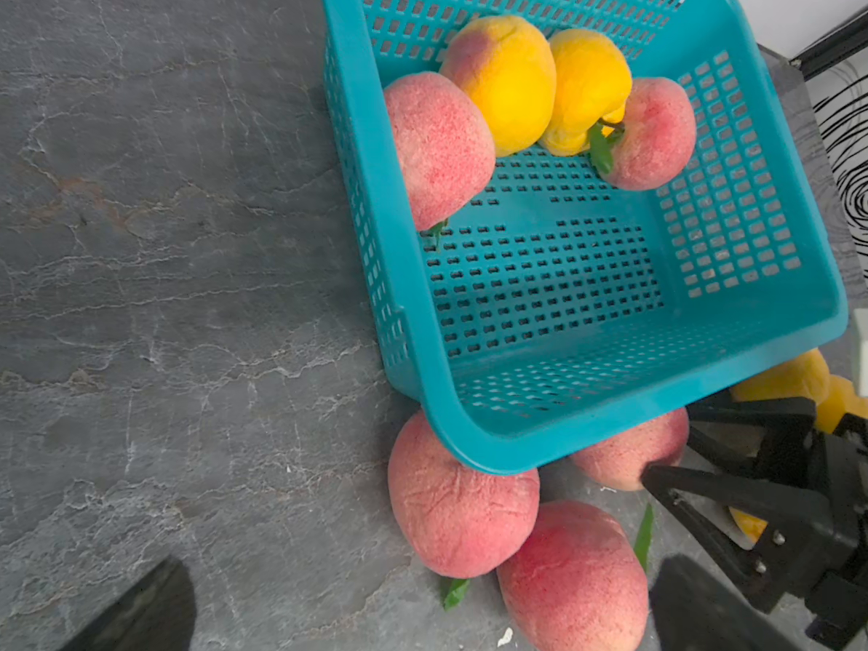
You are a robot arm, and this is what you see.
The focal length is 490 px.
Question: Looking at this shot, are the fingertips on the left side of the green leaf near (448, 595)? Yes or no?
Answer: yes

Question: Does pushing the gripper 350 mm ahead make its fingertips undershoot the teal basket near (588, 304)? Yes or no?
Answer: no

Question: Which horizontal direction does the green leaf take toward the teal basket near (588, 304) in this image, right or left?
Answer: right

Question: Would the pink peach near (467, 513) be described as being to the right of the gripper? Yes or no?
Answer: yes

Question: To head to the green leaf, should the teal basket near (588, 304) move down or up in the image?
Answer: down

